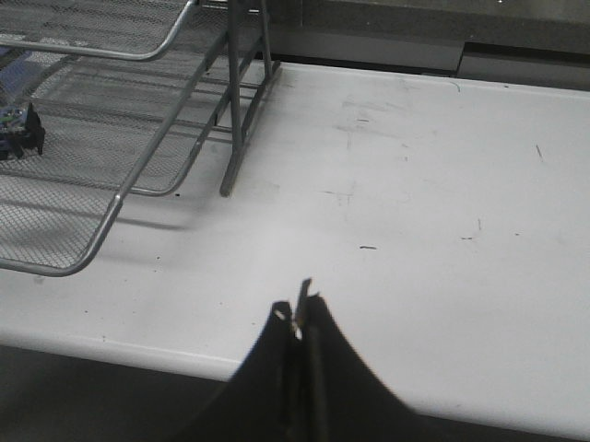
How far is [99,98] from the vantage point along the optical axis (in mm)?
557

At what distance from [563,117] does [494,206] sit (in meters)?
0.220

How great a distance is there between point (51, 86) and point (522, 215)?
56.6cm

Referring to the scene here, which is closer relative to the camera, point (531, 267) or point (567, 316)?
point (567, 316)

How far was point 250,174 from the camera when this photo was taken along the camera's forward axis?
0.496 meters

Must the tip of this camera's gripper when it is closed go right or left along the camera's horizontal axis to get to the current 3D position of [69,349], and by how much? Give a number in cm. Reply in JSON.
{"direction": "left", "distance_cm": 17.2}

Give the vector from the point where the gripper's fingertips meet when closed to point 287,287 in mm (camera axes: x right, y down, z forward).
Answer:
(-7, 35, 274)

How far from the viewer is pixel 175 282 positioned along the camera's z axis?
0.390m

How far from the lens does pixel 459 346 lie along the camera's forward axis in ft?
1.167

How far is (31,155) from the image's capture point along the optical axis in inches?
14.18

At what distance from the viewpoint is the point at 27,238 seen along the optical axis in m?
0.420

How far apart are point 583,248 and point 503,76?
0.309 metres

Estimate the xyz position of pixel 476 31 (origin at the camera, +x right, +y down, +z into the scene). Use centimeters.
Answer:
(24.0, -23.3, 59.7)

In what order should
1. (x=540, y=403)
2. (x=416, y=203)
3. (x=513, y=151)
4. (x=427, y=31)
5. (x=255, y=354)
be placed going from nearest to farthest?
(x=255, y=354), (x=540, y=403), (x=416, y=203), (x=513, y=151), (x=427, y=31)

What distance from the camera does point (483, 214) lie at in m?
0.462

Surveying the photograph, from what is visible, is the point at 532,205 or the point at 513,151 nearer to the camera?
the point at 532,205

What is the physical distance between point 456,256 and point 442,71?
0.341 meters

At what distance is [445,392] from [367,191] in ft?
0.710

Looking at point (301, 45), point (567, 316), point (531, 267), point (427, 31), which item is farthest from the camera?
point (301, 45)

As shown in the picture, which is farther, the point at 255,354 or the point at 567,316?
the point at 567,316

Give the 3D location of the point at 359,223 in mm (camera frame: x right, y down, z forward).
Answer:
(67, 13, 448)

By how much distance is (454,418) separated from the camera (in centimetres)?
32.3

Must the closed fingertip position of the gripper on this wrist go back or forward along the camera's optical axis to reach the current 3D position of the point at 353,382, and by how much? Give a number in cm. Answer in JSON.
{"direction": "back", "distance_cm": 4.1}

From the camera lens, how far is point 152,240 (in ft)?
1.390

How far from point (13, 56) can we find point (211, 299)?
0.373 meters

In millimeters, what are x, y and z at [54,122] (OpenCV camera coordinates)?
(-266, -99, 513)

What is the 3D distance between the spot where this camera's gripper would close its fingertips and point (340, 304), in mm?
270
